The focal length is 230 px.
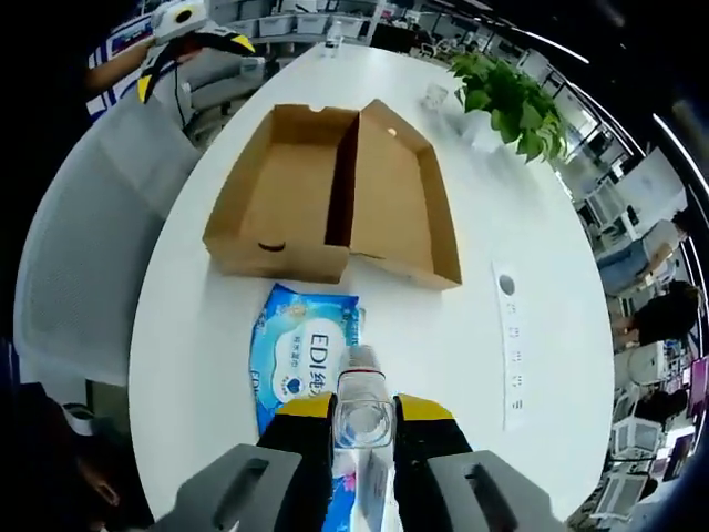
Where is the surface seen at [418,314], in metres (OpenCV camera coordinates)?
(0.073, 0.040, 0.311)

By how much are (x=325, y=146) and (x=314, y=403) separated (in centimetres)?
43.9

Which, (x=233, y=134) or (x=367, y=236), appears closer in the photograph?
(x=367, y=236)

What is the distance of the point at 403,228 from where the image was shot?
0.975 feet

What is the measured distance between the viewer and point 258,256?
0.224 meters

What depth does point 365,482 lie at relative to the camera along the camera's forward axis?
0.678ft

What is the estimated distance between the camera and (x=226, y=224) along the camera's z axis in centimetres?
24.4

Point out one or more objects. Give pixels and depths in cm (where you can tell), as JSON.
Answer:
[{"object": "table", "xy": [532, 366], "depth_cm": 32.4}, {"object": "clear bottle", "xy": [362, 427]}]

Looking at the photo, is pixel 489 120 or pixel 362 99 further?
pixel 362 99

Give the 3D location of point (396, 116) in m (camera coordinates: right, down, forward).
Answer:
(0.057, -0.301, 0.339)

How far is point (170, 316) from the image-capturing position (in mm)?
231

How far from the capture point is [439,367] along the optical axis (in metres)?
0.290

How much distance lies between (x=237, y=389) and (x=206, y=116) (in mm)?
2258

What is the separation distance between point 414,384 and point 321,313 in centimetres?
14.9

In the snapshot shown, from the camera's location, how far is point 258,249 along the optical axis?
0.692 feet

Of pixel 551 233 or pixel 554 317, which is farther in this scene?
pixel 551 233

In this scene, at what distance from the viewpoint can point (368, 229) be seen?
244 mm

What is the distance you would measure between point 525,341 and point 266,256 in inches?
16.72
